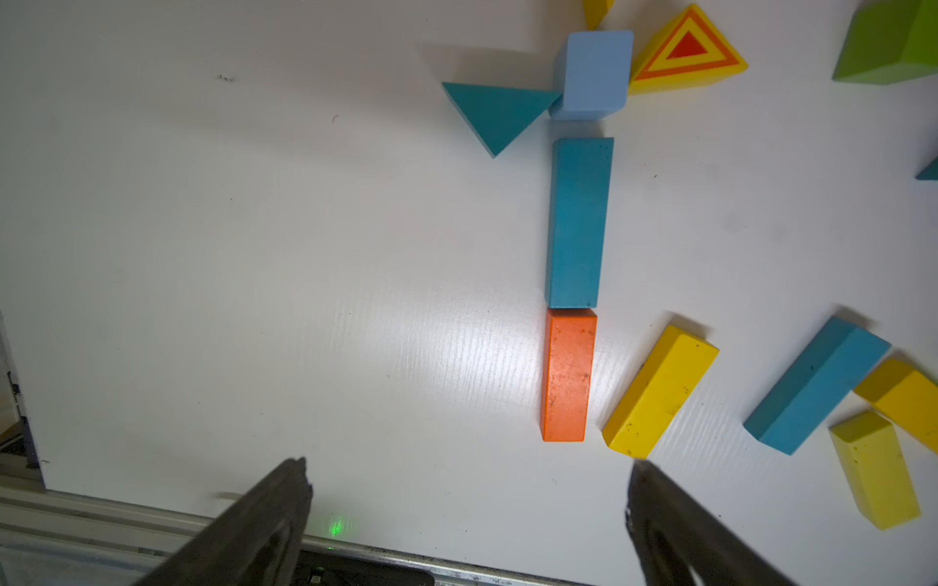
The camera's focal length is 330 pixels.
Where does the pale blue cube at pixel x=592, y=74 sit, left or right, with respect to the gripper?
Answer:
right
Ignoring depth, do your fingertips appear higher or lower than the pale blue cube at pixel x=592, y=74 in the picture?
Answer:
lower
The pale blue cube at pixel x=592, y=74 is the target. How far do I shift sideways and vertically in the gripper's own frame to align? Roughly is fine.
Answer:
right by 2 in and up by 4 in
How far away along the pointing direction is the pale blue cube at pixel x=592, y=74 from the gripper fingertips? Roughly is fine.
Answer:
5 in
